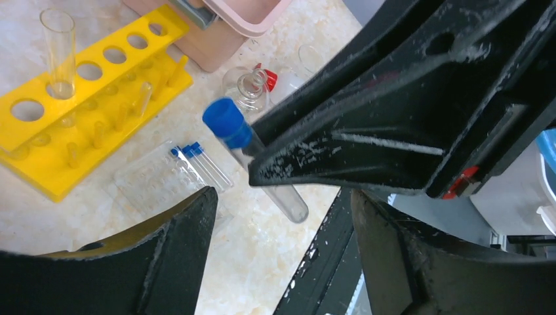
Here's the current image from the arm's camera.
Query: On which side of the grey handle, left or right as the camera sees it, should a brace go so it doesn't tip when the gripper pulls it sideways?
A. right
B. left
Result: A. right
Query: Hooking the yellow tube rack at x=52, y=152 and towing it rightward across the picture would take it which way, away from the centre or toward the centre?
A. away from the centre
B. toward the centre
Result: B. toward the centre
Query: With pixel x increasing to the right, is the yellow tube rack at x=52, y=152's x-coordinate minus the image centre's x positive or negative?
A. positive
B. negative
Result: B. negative
Query: Working up from the photo's lower edge, would the grey handle be met sooner than the blue cap at x=223, y=117?
A. yes
B. no
Result: B. no
Query: If the photo is cropped starting at the upper edge, would the blue cap at x=223, y=117 be removed before the grey handle?
A. no
B. yes
Result: A. no
